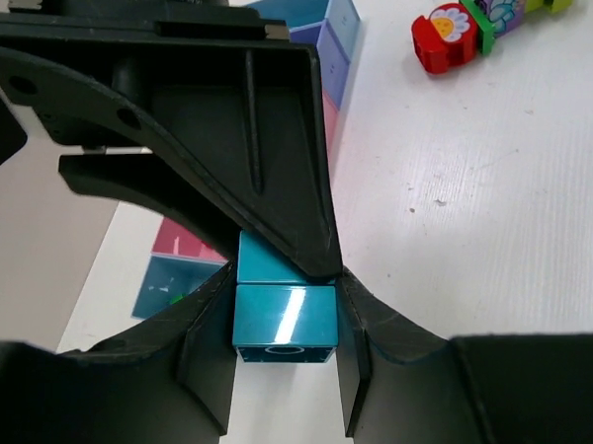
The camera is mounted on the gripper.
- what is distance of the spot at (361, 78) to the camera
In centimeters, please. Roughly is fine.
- 49 cm
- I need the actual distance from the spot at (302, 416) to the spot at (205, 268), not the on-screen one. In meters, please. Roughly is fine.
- 0.19 m
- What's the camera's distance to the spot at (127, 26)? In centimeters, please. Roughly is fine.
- 12 cm
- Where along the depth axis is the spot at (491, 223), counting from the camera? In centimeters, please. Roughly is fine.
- 35 cm
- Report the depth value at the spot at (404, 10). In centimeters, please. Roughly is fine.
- 49 cm
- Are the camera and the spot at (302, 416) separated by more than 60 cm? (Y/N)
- N
